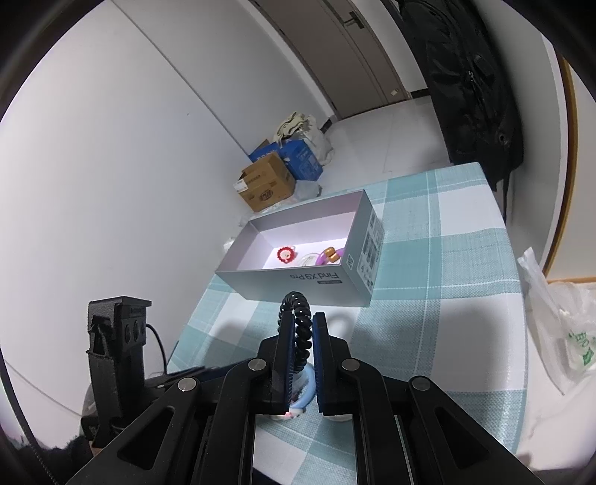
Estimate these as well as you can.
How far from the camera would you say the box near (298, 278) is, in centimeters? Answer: Depth: 20.3 cm.
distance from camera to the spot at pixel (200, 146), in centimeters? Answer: About 107.4 cm.
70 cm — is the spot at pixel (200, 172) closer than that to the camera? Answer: nope
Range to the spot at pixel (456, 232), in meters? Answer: It's about 0.192 m away.
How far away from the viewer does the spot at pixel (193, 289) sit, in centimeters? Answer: Estimated at 104.9 cm.
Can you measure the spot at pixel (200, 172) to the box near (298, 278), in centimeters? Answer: Roughly 114.9 cm in a straight line.
